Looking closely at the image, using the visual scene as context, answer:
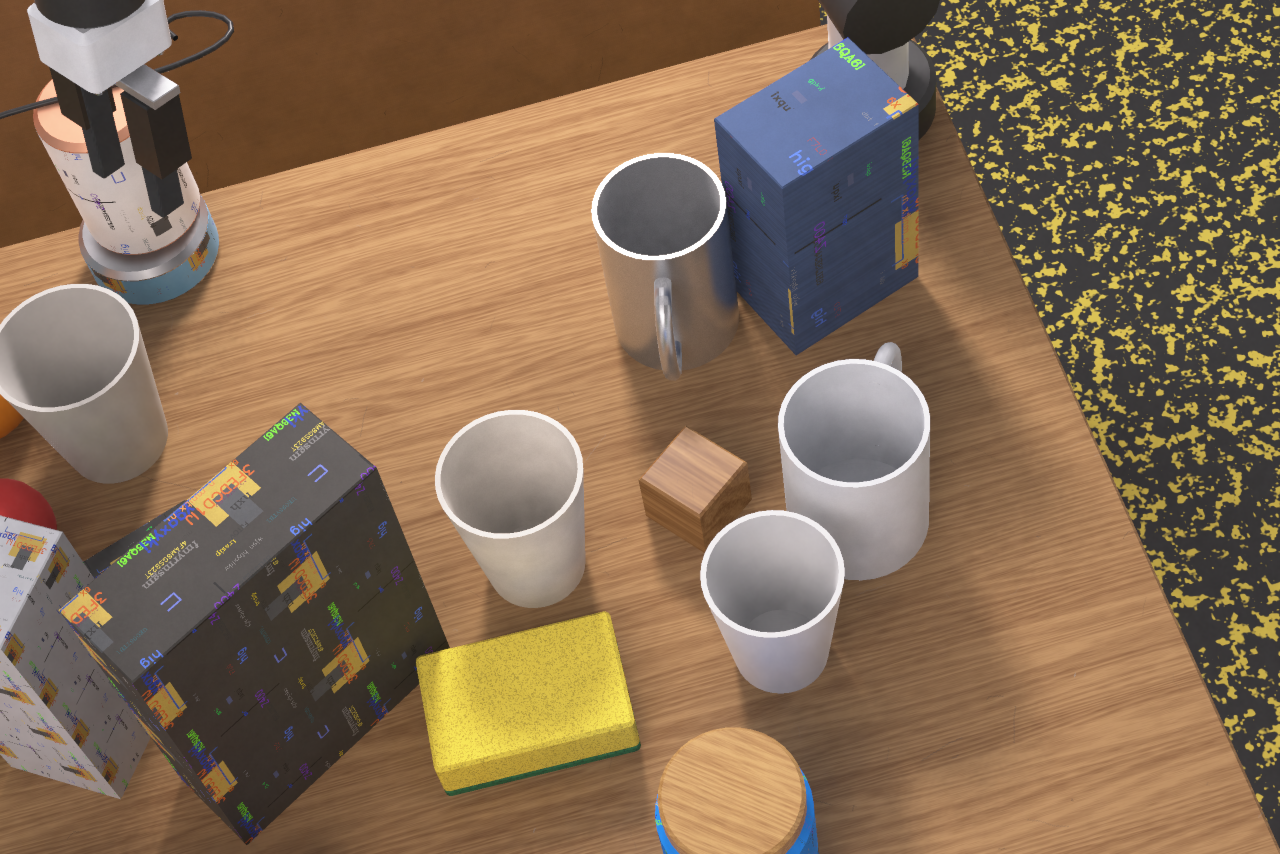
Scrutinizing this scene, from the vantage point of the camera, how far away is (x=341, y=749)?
1209 mm

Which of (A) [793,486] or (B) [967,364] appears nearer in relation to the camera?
(A) [793,486]

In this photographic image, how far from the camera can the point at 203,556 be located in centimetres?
104.9

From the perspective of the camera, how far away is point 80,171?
130.4cm

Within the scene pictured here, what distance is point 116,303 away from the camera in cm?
127.8

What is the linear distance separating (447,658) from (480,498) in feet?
0.315

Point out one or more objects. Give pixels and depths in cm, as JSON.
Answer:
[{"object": "cube", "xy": [695, 488], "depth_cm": 123.1}, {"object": "sponge", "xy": [526, 704], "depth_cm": 118.0}]

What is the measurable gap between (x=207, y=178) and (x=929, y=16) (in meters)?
0.727

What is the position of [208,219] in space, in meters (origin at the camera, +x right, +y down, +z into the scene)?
(-0.278, -0.133, 1.394)

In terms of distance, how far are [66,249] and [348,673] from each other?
1.404 feet

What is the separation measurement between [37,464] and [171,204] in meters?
0.237

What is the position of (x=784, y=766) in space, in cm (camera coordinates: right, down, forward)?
(6.9, 16.2, 103.3)

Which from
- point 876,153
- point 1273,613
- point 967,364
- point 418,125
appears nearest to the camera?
point 876,153

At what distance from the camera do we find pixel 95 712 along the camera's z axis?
116.3 centimetres

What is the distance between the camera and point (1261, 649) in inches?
78.68

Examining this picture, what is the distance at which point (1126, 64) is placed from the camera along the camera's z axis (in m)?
2.383

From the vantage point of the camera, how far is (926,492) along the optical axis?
120.7 centimetres

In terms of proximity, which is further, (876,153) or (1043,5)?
(1043,5)
